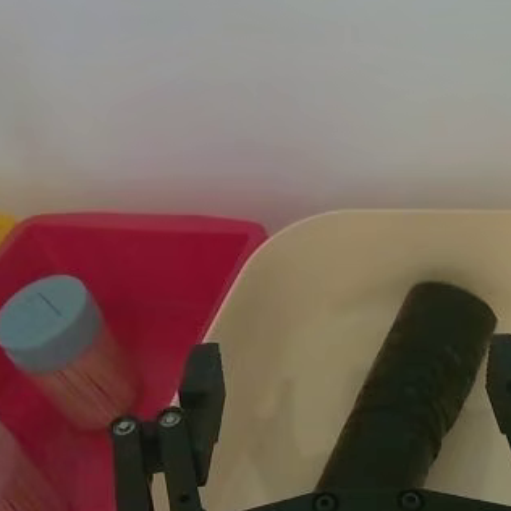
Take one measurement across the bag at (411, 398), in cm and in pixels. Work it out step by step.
Actual span ≈ 4.6 cm
Edge pixels: (366, 377), (455, 420)
Span in the image = √((455 - 366)² + (420 - 377)²) = 99 px
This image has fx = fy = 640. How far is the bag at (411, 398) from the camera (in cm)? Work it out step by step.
Distance from the camera = focal length · actual span / span in the image = 640 · 4.6 / 99 = 29.7 cm
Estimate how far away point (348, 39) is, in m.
0.343
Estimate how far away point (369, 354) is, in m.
0.365
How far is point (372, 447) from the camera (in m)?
0.272
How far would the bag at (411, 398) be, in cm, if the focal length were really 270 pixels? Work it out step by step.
Distance from the camera = focal length · actual span / span in the image = 270 · 4.6 / 99 = 12.5 cm
